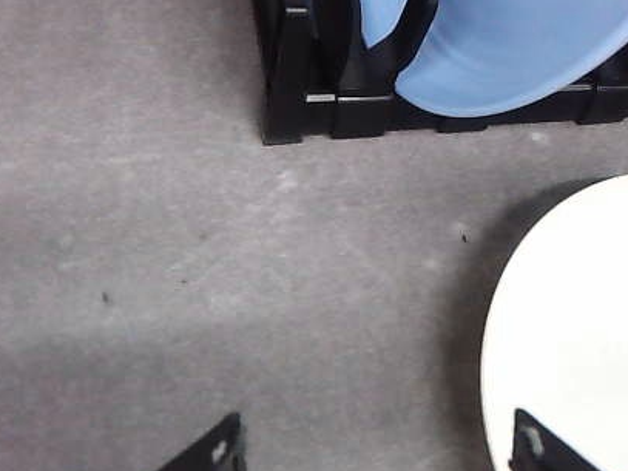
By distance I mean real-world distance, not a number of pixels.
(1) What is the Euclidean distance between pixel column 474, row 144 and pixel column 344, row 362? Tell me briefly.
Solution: It comes to 0.123 m.
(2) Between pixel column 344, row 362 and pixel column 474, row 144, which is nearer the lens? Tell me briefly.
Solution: Looks like pixel column 344, row 362.
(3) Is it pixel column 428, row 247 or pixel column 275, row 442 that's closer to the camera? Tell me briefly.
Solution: The nearer one is pixel column 275, row 442.
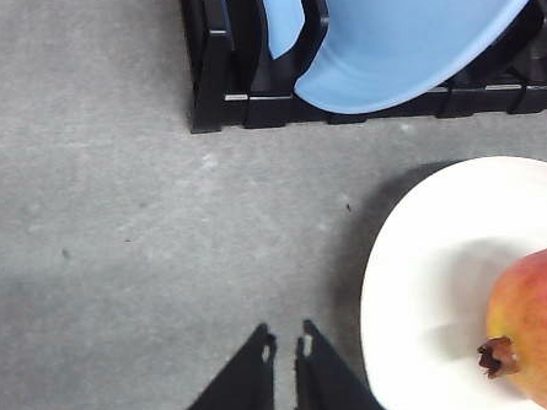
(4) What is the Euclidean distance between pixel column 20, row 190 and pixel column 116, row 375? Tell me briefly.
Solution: It comes to 0.100 m.
